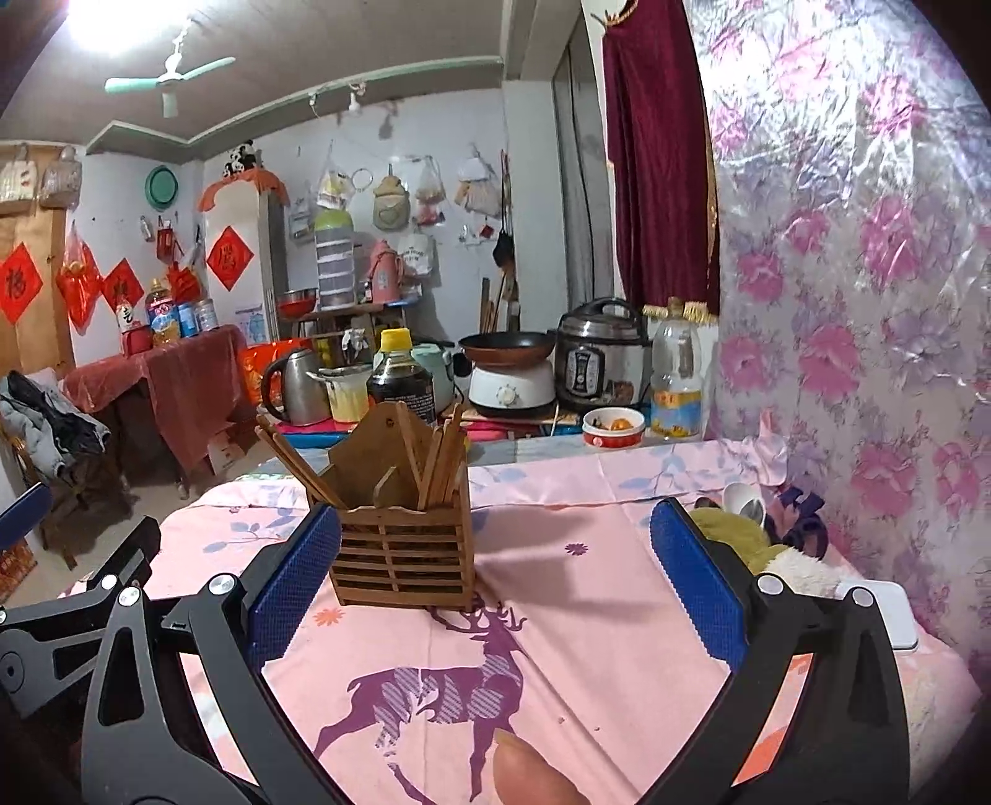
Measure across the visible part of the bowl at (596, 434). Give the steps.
Actual span ≈ 11.7 cm
Edges: (582, 427), (645, 427)
Span in the image = 645 − 582 = 63 px
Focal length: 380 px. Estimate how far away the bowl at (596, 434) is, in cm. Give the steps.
Depth = focal length × actual span ÷ span in the image = 380 × 11.7 ÷ 63 = 70.6 cm
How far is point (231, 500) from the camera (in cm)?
54.4
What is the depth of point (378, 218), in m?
2.209
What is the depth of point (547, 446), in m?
0.778
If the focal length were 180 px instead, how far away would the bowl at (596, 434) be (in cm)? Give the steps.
Depth = focal length × actual span ÷ span in the image = 180 × 11.7 ÷ 63 = 33.4 cm
